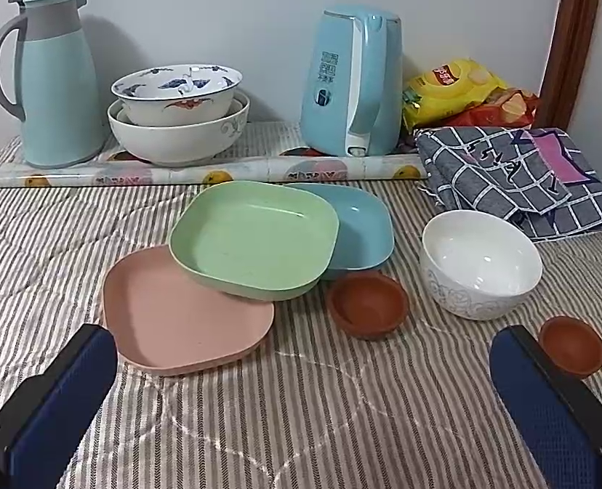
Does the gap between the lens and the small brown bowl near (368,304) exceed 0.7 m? No
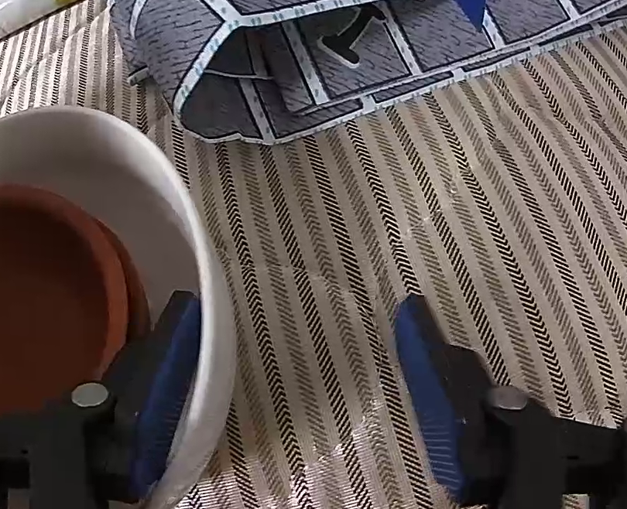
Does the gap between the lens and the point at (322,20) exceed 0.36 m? No
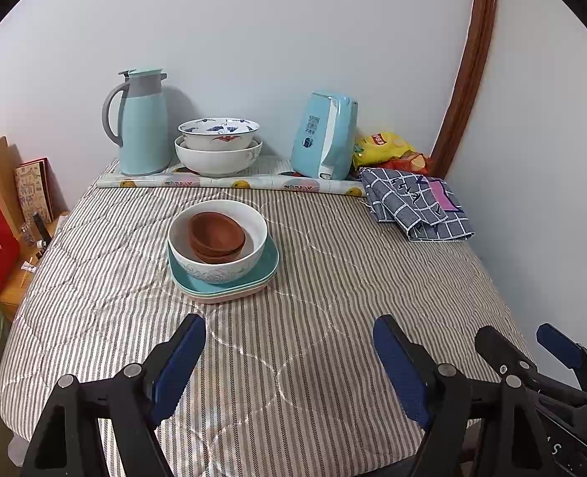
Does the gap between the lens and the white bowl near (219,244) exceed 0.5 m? No
